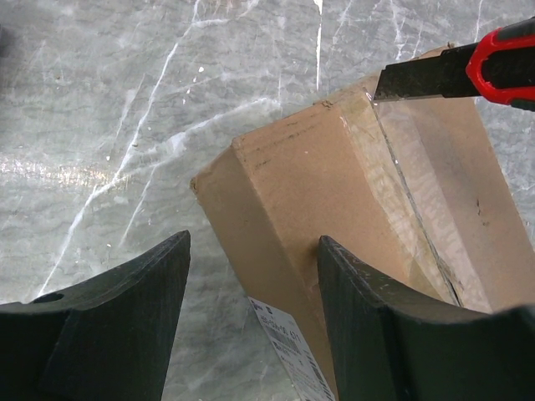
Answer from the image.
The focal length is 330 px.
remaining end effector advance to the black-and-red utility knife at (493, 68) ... 35 mm
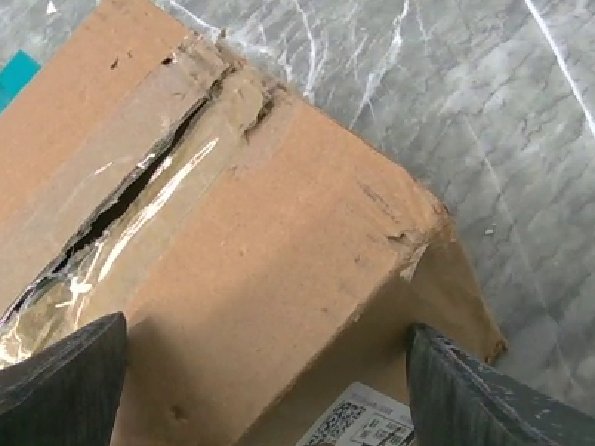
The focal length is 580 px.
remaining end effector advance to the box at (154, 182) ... 38 mm
